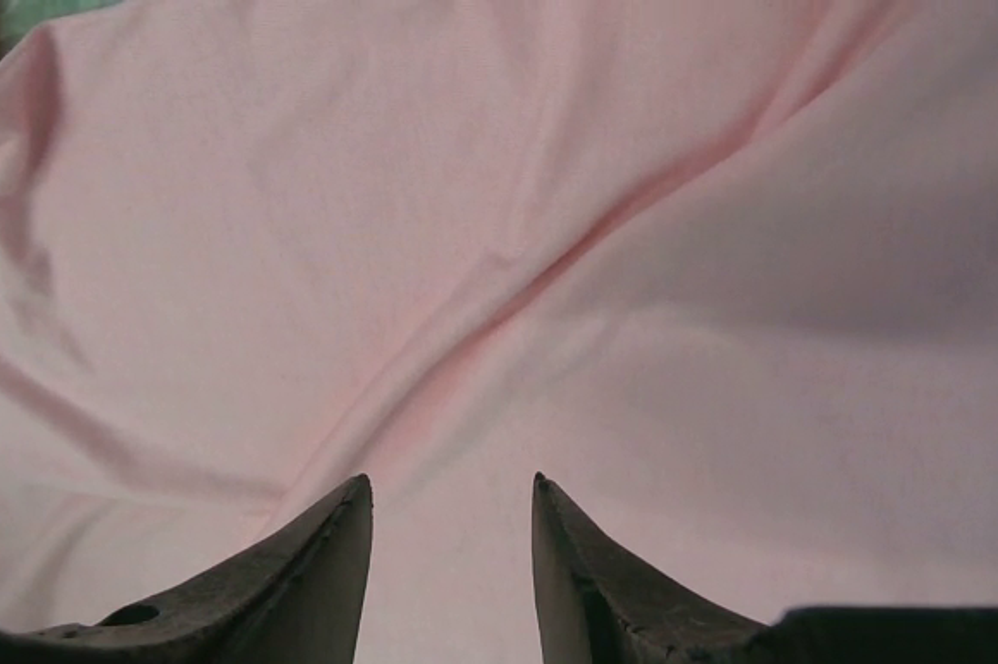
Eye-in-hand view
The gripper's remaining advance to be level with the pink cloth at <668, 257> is 7 cm.
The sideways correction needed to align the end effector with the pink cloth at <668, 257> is 6 cm to the right.
